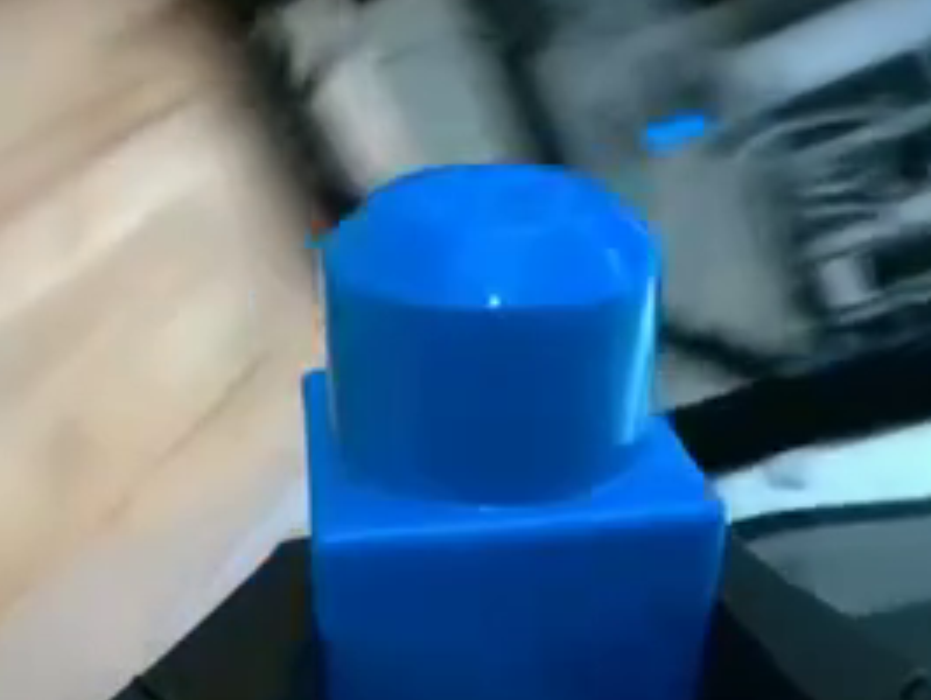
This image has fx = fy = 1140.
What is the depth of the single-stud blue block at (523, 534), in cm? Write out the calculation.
True size ≈ 2.9 cm
Opposite edges: (314, 547), (723, 522)
Size in the image = √((723 − 314)² + (547 − 522)²) = 410 px
Depth = focal length × true size ÷ size in the image = 1140 × 2.9 ÷ 410 = 8.1 cm
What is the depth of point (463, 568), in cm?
7.9
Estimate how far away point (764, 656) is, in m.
0.078
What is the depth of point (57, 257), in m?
0.482
